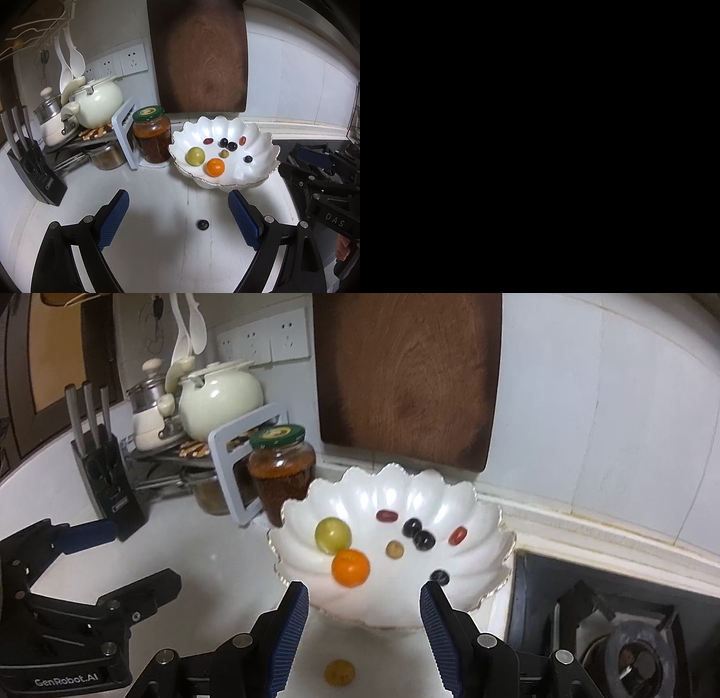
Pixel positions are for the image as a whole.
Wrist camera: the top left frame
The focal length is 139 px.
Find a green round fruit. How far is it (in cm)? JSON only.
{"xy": [195, 156], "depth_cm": 33.7}
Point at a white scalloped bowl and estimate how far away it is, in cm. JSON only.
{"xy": [254, 133], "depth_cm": 37.6}
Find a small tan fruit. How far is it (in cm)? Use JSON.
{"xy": [224, 154], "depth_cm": 35.8}
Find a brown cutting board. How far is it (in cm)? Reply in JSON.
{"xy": [200, 56], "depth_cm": 30.6}
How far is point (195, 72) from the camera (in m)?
0.338
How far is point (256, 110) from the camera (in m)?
0.415
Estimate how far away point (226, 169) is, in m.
0.336
